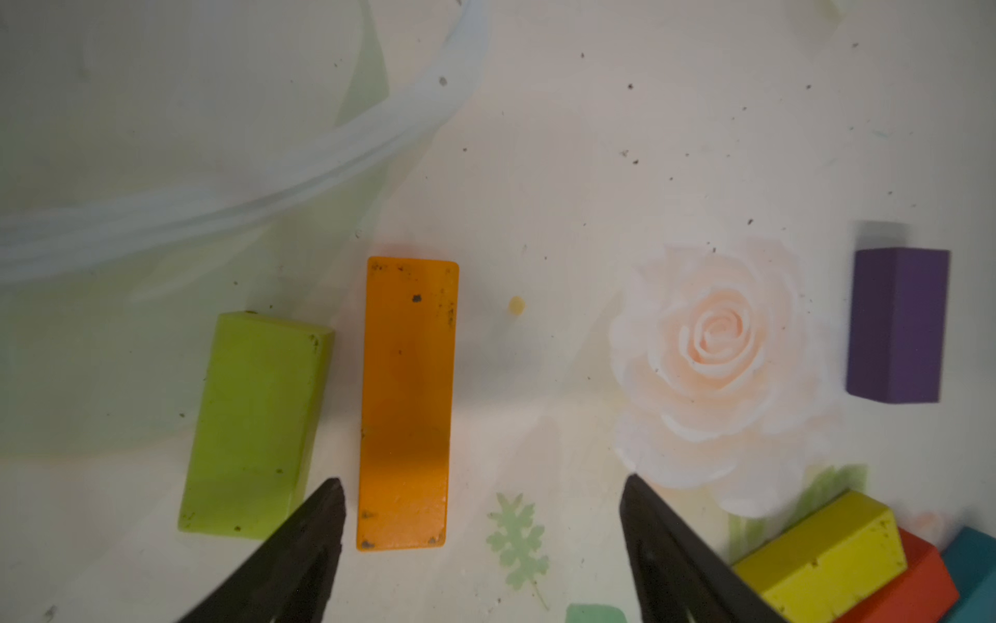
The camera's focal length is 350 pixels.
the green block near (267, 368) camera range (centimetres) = 10.7
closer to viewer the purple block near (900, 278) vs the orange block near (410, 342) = orange block
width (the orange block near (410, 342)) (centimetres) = 2.8
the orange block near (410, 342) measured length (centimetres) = 8.8
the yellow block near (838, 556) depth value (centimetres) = 14.7
